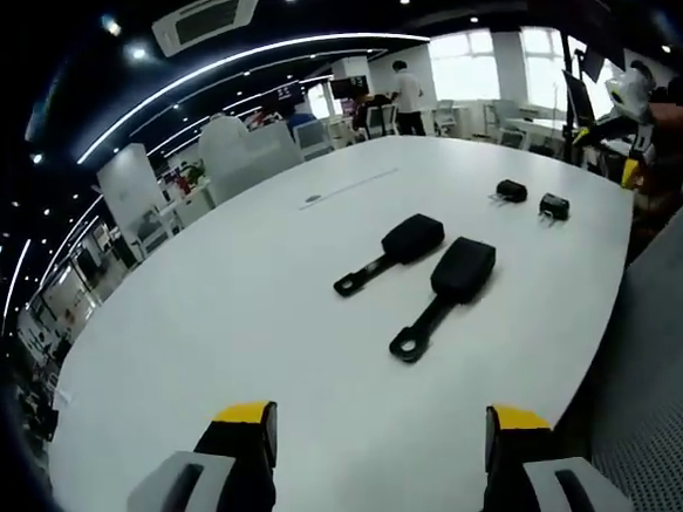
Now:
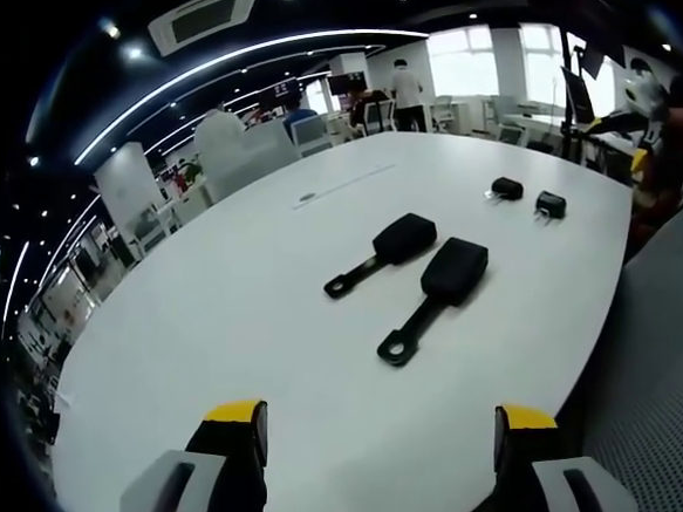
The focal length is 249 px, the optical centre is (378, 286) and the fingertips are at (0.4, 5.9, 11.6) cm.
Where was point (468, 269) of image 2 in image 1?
[476, 268]
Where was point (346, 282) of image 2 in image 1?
[355, 281]
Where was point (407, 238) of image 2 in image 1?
[415, 238]
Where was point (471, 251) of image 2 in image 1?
[479, 250]
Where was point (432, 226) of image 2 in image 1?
[440, 227]
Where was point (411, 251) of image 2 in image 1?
[420, 250]
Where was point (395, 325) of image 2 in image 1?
[406, 322]
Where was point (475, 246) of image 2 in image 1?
[483, 246]
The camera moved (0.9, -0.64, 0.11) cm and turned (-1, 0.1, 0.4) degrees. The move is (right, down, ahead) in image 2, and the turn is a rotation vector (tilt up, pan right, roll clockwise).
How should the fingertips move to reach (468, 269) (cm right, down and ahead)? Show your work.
Same point in image 1: (476, 268)
Lens distortion: small
Without the rotation = (476, 268) rotated by (1, -0.1, -0.4) degrees = (475, 263)
Disparity in x = 475 - 468 = 7 px, too small to triangulate
Depth ≈ 23.5 cm
Right of the camera ≈ 8.9 cm
Down from the camera ≈ -1.7 cm
Offset = (right, down, depth) - fingertips = (8.9, -1.7, 23.5) - (0.4, 5.9, 11.6) = (8.5, -7.6, 11.9) cm
Between the fingers? no
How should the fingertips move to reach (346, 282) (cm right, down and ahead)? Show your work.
Same point in image 1: (355, 281)
Lens distortion: small
Without the rotation = (355, 281) rotated by (1, -0.1, -0.4) degrees = (355, 277)
Disparity in x = 355 - 346 = 9 px, too small to triangulate
Depth ≈ 28.8 cm
Right of the camera = (x - centre x) · depth / focal length = (346 - 378) · 28.8 / 249 = -3.7 cm
Down from the camera = (y - centre y) · depth / focal length = (282 - 286) · 28.8 / 249 = -0.5 cm
Offset = (right, down, depth) - fingertips = (-3.7, -0.5, 28.8) - (0.4, 5.9, 11.6) = (-4.1, -6.4, 17.2) cm
Between the fingers? no
